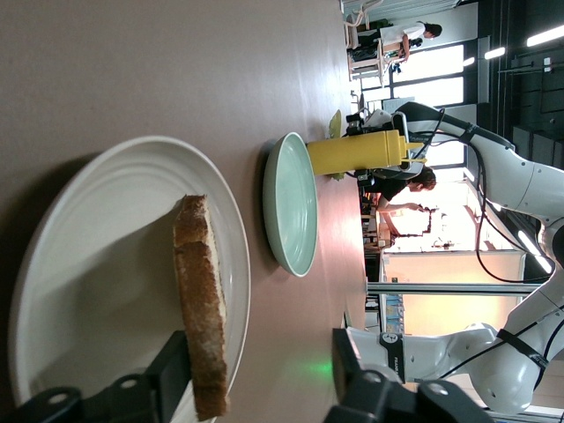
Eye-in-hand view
**closer to camera: the toast at 198,291 or the spot at pixel 289,373?**
toast at 198,291

**How far into the scene is the spot at pixel 197,159, counting from the camera? Report lengths in millimetres. A rough figure will do. Digits only.**
247

**Okay, the spot at pixel 226,91 versus the spot at pixel 309,255: which one's closer to the camera?**
spot at pixel 226,91

**Estimate the camera's range to the spot at pixel 120,322. Report lengths in millimetres. A rough figure will do. Digits only.**
191

**Give me the depth of the spot at pixel 100,400. Report lengths in millimetres. A rough figure will do. Digits only.**
110

**At what distance from the camera does the spot at pixel 277,154 appear? Report lengths in millimetres. A rough figure will do. Digits only.**
418

**Please compute the straight-line distance between the toast at 198,291 and the spot at pixel 309,255. Report lengths in millimetres. A rough figure will do. Digits only.**
414

